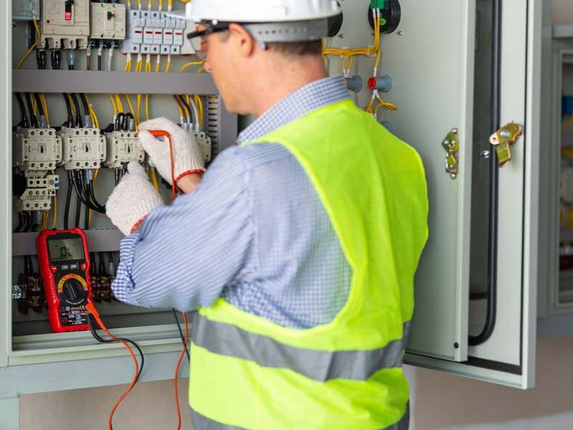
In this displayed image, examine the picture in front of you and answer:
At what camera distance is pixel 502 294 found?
1.70m

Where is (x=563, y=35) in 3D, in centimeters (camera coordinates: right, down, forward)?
(83, -54, 260)

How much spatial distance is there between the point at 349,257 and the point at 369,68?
79cm

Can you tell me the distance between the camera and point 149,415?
2.63m

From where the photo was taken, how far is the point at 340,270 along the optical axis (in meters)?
1.34

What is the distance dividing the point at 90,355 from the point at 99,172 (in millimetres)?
488

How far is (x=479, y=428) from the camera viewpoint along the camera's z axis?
10.7 ft

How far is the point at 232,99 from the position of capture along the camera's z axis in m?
1.46

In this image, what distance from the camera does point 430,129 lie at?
1.74m

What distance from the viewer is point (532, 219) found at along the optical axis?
1642 mm

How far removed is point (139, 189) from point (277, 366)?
0.64 meters

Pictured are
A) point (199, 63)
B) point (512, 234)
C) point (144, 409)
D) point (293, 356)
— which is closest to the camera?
point (293, 356)

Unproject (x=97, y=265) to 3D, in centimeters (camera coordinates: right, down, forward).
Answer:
(-47, 13, 215)

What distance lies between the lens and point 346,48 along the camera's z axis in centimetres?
202

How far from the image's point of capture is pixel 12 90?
6.18ft

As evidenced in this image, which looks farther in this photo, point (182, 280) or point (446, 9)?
point (446, 9)

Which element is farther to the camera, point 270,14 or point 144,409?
point 144,409

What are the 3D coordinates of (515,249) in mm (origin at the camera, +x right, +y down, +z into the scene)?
(441, 65, 1666)

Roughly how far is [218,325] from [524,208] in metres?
0.64

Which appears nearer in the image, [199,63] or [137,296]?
[137,296]

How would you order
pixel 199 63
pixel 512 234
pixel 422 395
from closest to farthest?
pixel 512 234
pixel 199 63
pixel 422 395

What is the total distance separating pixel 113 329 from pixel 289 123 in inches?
32.0

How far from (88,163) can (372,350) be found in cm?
95
